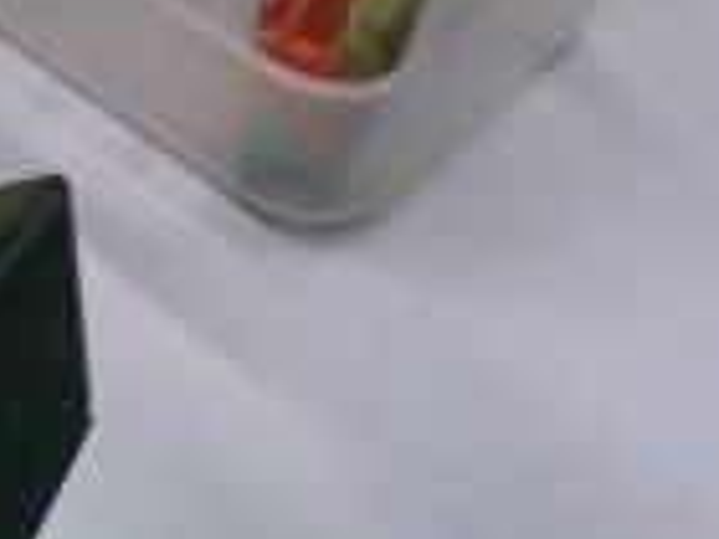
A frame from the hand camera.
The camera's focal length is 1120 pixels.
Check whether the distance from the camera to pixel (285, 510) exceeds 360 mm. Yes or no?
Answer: No
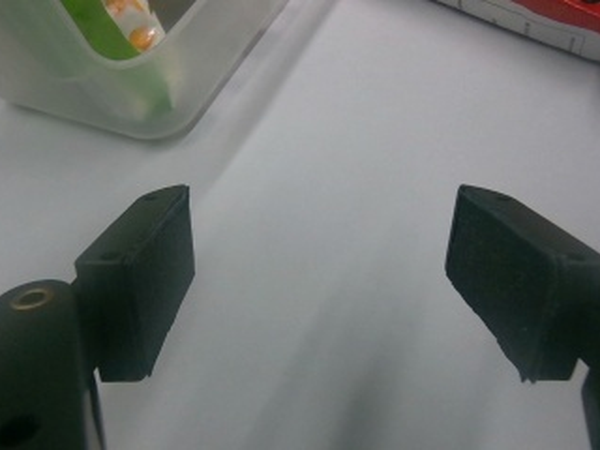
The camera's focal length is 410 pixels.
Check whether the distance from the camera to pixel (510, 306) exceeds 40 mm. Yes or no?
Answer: Yes
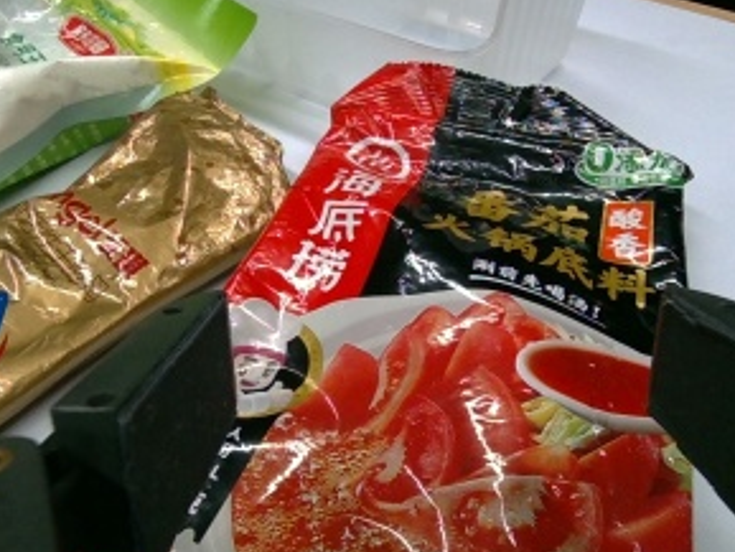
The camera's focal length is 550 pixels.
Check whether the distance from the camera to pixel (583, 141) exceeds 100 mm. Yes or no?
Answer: Yes
